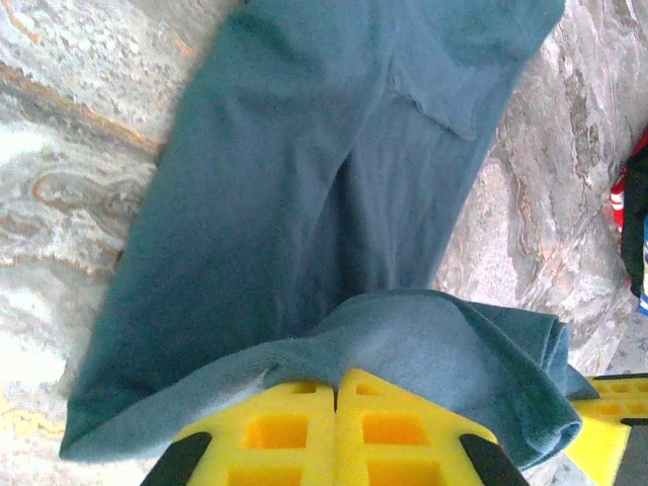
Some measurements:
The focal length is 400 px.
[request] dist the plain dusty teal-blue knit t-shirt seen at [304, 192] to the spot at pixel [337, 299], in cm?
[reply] about 7.0 cm
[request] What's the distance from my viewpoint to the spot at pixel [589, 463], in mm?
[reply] about 186 mm
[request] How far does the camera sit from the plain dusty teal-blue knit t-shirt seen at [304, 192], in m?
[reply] about 0.193 m
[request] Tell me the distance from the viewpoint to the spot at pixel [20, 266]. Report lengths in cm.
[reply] about 14.7 cm
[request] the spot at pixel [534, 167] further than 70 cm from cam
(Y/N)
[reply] N
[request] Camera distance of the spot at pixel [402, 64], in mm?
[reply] about 208 mm
